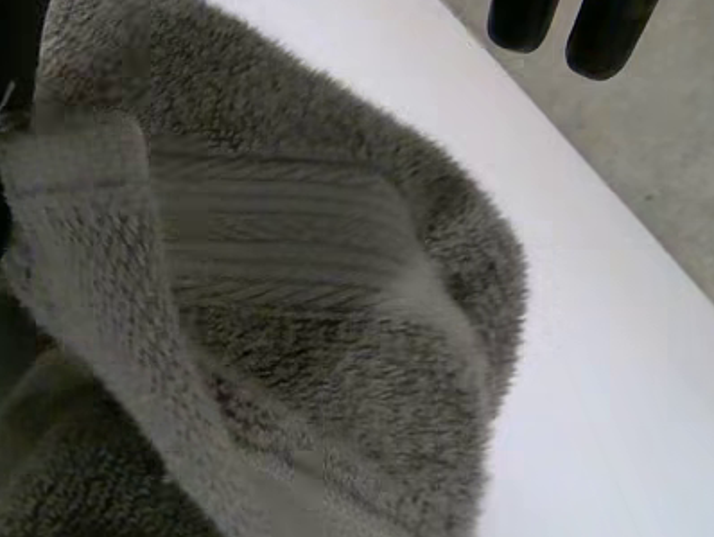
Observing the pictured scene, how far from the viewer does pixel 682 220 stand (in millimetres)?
603

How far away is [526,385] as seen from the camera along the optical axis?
1.090ft

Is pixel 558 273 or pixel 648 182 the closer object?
pixel 558 273

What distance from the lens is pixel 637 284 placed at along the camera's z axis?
1.681 feet

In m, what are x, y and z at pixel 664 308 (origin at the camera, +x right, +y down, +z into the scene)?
(0.219, 0.027, 0.520)

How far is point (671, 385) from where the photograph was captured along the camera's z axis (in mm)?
440

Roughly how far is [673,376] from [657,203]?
8.09 inches

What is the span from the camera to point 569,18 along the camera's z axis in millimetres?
579

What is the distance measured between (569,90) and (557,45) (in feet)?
0.13

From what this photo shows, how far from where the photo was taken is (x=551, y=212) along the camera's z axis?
491 mm

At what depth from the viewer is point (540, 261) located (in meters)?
0.43

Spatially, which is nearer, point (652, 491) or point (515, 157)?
point (652, 491)

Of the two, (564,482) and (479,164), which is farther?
(479,164)

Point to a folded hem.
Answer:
(148, 347)

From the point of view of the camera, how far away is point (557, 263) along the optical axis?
44.3 cm

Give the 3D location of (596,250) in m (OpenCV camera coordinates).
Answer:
(0.165, -0.013, 0.500)

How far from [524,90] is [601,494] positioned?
39.1 cm

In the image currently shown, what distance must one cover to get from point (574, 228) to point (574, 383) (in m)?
0.17
